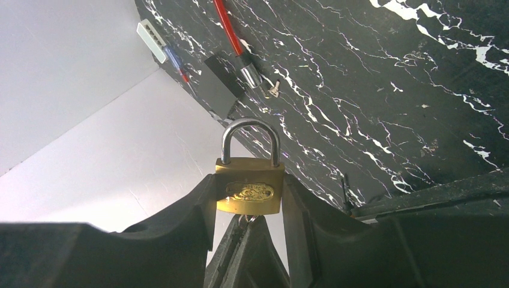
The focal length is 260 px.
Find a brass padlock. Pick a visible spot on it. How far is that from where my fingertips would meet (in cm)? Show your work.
Where the fingertips would meet: at (241, 177), depth ≈ 14.9 cm
Brass padlock: at (248, 176), depth ≈ 13.7 cm
Ahead = object depth − fingertip depth = 13.7 − 14.9 = -1.2 cm
Right of the fingertips ≈ 0.4 cm
Down from the fingertips ≈ -0.2 cm
Distance = √(ahead² + right² + down²) = √((-1.2)² + 0.4² + (-0.2)²) = 1.3 cm
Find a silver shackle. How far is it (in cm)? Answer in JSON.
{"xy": [242, 122], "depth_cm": 13.9}
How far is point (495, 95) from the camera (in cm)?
22.0
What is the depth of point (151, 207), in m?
0.74
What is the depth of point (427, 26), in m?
0.22
